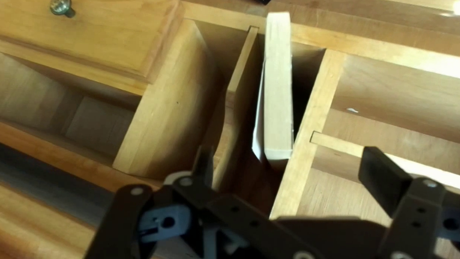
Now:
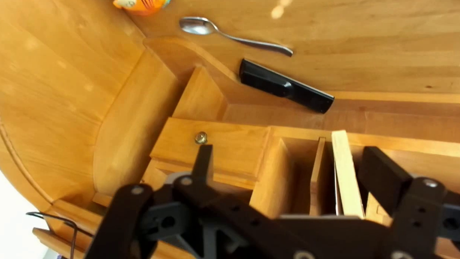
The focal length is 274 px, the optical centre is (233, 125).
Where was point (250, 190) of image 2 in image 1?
[139, 96]
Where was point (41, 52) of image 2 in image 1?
out of view
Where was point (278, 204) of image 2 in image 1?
[185, 119]
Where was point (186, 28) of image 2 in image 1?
out of view
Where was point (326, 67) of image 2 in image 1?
out of view
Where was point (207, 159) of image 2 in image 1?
on the gripper
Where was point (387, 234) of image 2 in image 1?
on the gripper
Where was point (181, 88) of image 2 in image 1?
out of view
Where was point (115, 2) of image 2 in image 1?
out of view
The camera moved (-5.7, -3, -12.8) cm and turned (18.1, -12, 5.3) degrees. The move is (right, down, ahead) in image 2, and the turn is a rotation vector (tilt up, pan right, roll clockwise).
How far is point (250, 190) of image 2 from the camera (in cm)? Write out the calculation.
Same point in image 1: (139, 96)
Lens distortion: small
Corrected for the turn = (139, 96) rotated by (-18.1, 12, -5.3) degrees = (201, 189)
Parallax in x = 201 − 250 = -49 px
Pixels from centre = 201 − 233 = -32 px
Depth = (focal length × move right − pixels from centre × move ahead) / parallax = (274 × (-5.7) − (-32) × (-12.8)) / (-49) = (-1561.8 − 409.6) / (-49) = -1971.4 / (-49) = 40.2 cm
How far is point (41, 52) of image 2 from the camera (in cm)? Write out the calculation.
Same point in image 1: out of view, so can't triangulate
Depth ≈ 43.0 cm
